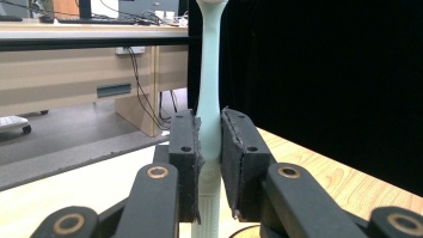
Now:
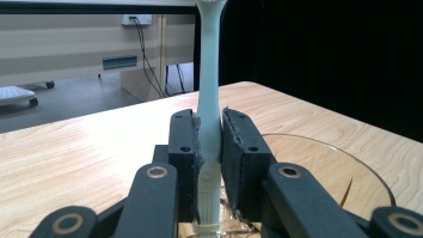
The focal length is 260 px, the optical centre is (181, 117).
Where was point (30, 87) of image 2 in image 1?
[23, 115]
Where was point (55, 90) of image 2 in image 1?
[49, 116]
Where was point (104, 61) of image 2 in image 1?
[98, 89]
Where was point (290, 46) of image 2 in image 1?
[280, 74]
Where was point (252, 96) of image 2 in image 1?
hidden
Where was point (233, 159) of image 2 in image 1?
on the gripper
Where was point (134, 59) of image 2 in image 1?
[128, 86]
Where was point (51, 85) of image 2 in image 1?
[45, 112]
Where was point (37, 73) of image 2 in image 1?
[31, 103]
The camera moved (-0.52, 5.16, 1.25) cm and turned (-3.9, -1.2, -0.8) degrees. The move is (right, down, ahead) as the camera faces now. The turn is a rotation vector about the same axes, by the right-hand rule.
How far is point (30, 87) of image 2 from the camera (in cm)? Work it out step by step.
Same point in image 1: (23, 115)
Lens distortion: small
With the camera's turn undone = (23, 115) rotated by (3.9, 1.2, 0.8) degrees = (30, 95)
Shift in y = 95 − 87 = 8 px, too small to triangulate
Depth by eye ≈ 203.2 cm
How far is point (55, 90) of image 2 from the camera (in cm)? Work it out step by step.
Same point in image 1: (49, 116)
Lens distortion: small
With the camera's turn undone = (49, 116) rotated by (3.9, 1.2, 0.8) degrees = (56, 97)
Shift in y = 97 − 90 = 7 px, too small to triangulate
Depth by eye ≈ 205.2 cm
